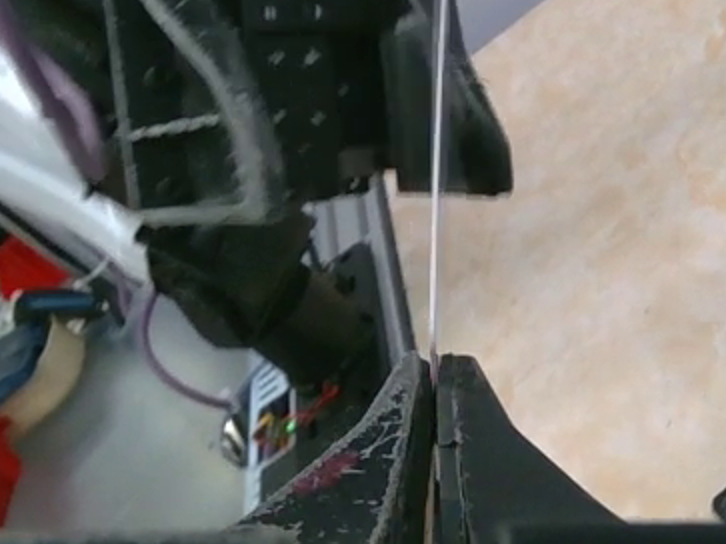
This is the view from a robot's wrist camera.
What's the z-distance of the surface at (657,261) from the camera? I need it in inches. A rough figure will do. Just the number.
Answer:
17
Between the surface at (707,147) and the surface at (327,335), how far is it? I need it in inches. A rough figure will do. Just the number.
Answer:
10
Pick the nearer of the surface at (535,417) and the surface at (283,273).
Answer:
surface at (535,417)
